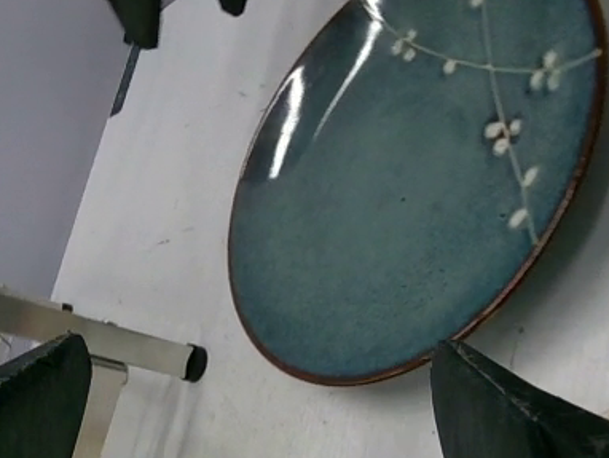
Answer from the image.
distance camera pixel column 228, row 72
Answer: Along the camera's viewing axis, pixel column 228, row 72 is 50.4 cm out.
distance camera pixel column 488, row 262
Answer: Along the camera's viewing axis, pixel column 488, row 262 is 22.9 cm out.
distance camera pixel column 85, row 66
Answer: Along the camera's viewing axis, pixel column 85, row 66 is 73.9 cm out.
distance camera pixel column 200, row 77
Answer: Along the camera's viewing axis, pixel column 200, row 77 is 54.4 cm out.
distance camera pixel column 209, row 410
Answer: Along the camera's viewing axis, pixel column 209, row 410 is 36.2 cm out.
